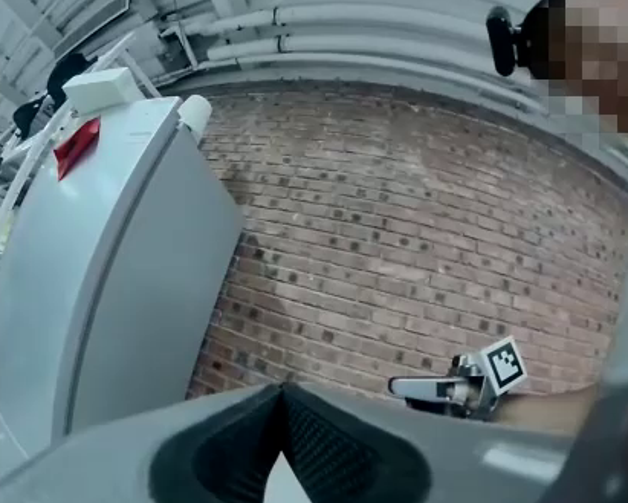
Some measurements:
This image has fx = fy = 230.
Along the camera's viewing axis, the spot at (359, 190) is 97.4 centimetres out.
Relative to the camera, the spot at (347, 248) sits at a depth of 89.2 centimetres.
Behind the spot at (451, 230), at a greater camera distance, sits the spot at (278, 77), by 44.6 centimetres.
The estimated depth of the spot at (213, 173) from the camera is 60.8 centimetres.
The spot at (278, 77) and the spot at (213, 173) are 117.5 centimetres apart.
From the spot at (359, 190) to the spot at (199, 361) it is 97.0 centimetres.
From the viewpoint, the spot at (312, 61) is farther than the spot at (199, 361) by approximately 55.5 centimetres.
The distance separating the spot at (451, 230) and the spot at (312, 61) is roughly 136.5 centimetres.
